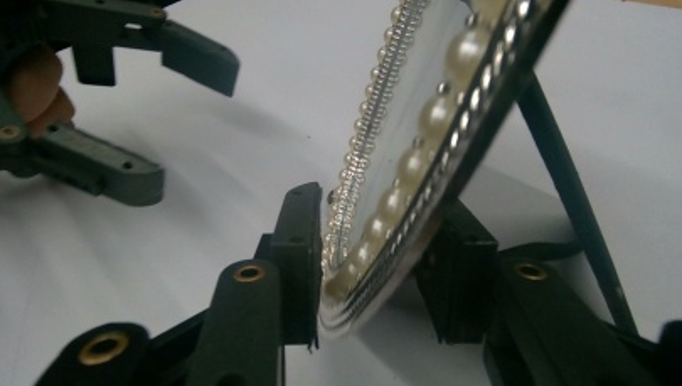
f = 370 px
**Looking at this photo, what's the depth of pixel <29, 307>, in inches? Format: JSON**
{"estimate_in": 6.8}

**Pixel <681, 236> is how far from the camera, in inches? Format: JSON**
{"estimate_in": 6.1}

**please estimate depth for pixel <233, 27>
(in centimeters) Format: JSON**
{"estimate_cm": 35.9}

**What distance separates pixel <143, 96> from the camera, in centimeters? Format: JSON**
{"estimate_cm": 29.2}

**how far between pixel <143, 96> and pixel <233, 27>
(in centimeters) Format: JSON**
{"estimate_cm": 12.1}

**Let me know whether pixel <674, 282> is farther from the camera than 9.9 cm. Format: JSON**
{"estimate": true}

